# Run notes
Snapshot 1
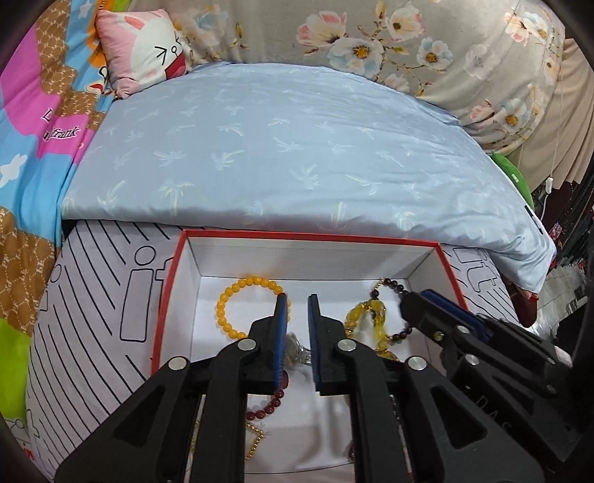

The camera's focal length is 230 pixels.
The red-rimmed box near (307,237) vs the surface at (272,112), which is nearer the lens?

red-rimmed box near (307,237)

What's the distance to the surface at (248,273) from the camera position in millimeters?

200

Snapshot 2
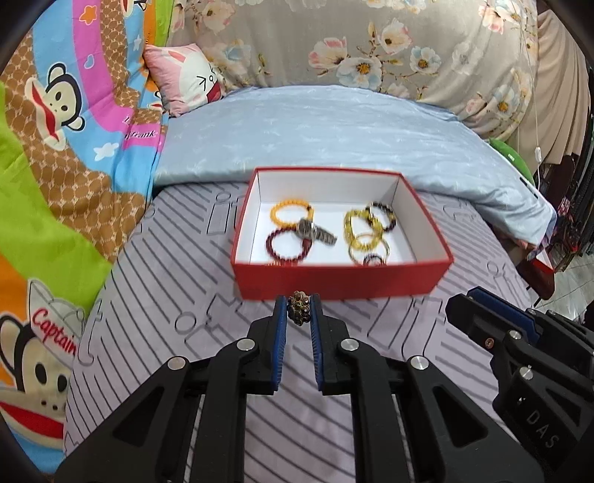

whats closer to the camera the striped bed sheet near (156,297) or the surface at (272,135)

striped bed sheet near (156,297)

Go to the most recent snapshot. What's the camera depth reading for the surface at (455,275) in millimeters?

262

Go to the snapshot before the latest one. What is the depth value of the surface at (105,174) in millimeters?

216

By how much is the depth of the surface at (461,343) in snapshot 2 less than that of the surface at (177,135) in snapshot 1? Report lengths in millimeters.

96

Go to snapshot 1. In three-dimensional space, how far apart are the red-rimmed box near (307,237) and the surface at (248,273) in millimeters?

66

